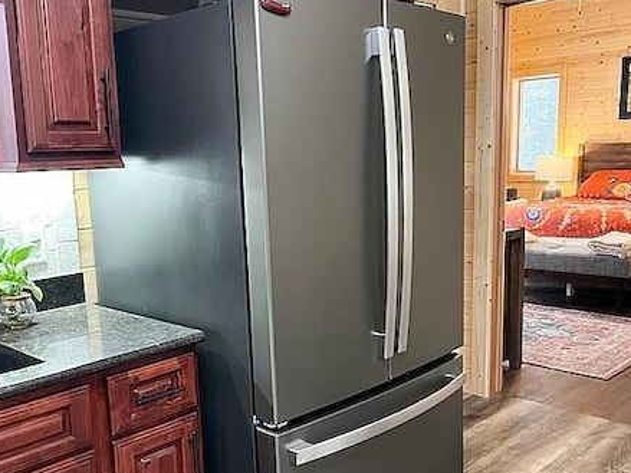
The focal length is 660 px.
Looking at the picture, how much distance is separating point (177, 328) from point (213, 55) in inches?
28.5

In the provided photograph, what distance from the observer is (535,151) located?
8057 millimetres

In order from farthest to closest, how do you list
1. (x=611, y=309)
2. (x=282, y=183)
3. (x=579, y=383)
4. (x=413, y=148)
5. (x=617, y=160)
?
(x=617, y=160)
(x=611, y=309)
(x=579, y=383)
(x=413, y=148)
(x=282, y=183)

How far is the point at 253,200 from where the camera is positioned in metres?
1.54

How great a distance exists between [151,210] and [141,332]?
35 centimetres

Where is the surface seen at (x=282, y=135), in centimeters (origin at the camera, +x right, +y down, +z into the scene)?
(-8, -23, 154)

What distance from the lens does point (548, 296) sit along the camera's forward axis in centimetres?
592

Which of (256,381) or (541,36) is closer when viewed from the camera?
(256,381)

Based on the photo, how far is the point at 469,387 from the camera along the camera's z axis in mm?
3673

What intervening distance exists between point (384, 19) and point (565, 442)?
2233 millimetres

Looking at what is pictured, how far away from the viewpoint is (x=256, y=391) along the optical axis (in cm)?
164

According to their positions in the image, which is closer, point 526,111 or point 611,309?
point 611,309

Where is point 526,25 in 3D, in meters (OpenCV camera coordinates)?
(2.40, -2.41, 7.78)

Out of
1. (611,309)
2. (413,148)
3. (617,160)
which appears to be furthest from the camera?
(617,160)

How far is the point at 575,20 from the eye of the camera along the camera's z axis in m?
7.42

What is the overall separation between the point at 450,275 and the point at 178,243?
0.86 meters

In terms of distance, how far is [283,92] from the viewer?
1538mm

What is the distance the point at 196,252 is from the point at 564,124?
22.6 feet

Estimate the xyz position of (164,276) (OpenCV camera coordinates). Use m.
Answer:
(-0.43, 0.11, 1.84)

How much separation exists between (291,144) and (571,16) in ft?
22.5

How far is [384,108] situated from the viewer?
5.64 feet

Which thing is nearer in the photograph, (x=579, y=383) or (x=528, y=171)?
(x=579, y=383)

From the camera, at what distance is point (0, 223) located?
6.42ft
